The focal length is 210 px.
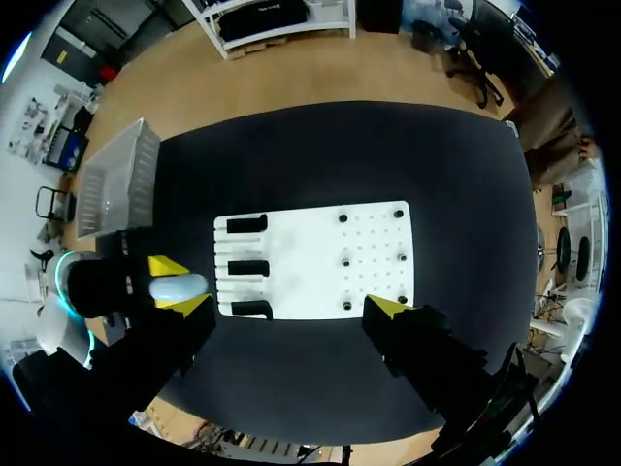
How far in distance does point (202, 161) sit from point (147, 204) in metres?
0.150

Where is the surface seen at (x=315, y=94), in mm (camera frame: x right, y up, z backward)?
(118, 844, -1116)

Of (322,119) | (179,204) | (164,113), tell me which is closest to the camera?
(322,119)

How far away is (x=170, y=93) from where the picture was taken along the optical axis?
4.543ft

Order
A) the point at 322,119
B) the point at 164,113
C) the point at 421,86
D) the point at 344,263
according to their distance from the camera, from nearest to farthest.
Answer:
the point at 344,263 < the point at 322,119 < the point at 421,86 < the point at 164,113

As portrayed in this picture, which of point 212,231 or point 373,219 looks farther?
point 212,231

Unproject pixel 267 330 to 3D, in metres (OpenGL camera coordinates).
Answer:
(-0.046, -0.160, -0.287)

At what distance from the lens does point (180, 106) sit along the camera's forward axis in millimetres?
1325

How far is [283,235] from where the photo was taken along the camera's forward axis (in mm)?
291

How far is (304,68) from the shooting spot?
45.58 inches

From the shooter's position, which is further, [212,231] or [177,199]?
[177,199]

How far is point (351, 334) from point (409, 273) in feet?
0.400

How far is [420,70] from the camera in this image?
39.11 inches

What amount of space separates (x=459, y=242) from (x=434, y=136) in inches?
7.16

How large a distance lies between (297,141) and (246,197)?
0.121 m

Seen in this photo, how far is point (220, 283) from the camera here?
0.989 ft

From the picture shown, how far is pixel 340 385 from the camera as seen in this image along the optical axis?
0.256 m

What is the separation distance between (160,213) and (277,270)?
269mm

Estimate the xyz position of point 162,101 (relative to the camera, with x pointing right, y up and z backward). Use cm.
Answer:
(-130.4, 121.4, -139.2)

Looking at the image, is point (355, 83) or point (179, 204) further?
point (355, 83)

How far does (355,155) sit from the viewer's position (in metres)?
0.292

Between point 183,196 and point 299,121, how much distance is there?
0.247 m

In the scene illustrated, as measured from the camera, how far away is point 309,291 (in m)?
0.277
